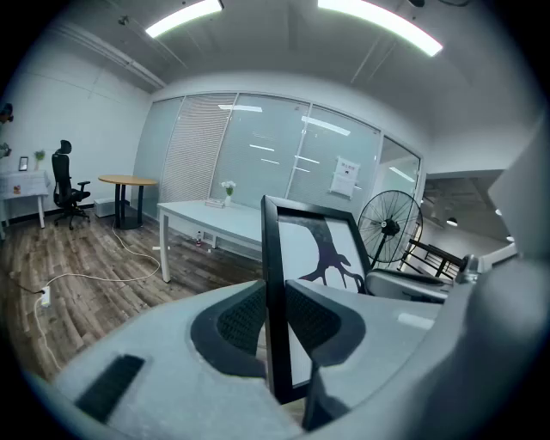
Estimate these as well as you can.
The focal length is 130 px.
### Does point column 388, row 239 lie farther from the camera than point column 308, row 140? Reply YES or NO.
NO

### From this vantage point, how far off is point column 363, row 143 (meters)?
1.44 meters

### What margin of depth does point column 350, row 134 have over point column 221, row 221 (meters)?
0.57 meters

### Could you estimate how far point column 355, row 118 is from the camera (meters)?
1.36 meters

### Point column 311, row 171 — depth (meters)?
1.59 meters

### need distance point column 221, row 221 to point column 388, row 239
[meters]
1.70 meters

